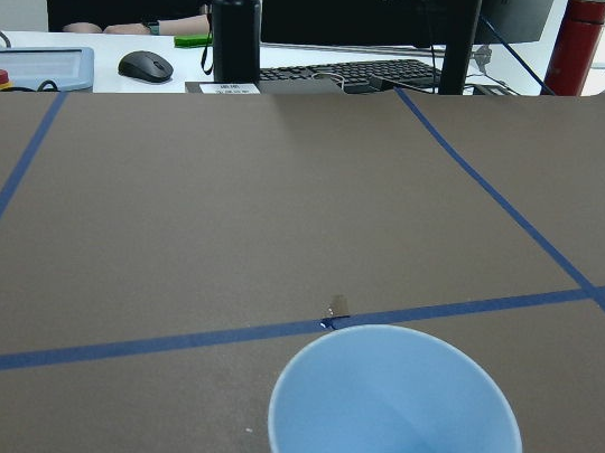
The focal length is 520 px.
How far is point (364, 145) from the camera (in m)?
0.53
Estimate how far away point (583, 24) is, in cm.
77.5
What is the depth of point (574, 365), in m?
0.29
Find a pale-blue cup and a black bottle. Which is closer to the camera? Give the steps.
Pale-blue cup: at (373, 397), depth ≈ 19.6 cm
Black bottle: at (235, 3), depth ≈ 71.9 cm
Comparison: 19.6 < 71.9
Answer: pale-blue cup
